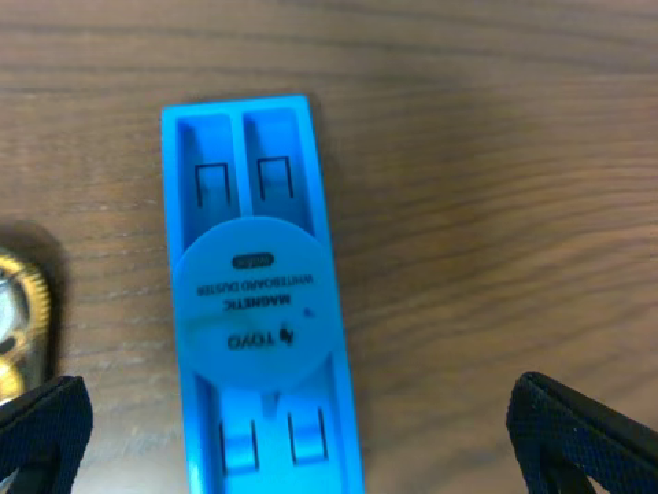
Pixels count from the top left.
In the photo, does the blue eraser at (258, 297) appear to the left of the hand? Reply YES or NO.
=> YES
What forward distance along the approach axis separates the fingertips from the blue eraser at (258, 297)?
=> ~4.5 cm
